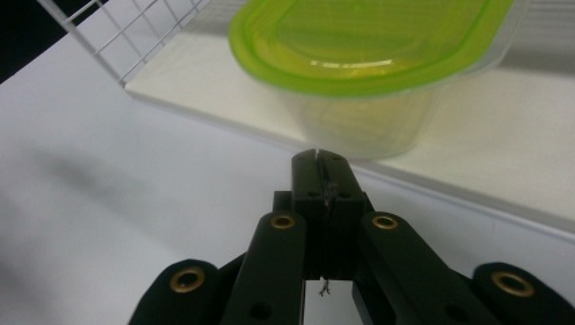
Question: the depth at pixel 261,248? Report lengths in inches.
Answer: About 2.5 inches from the camera.

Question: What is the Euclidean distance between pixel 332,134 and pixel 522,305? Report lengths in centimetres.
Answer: ~11.6 centimetres

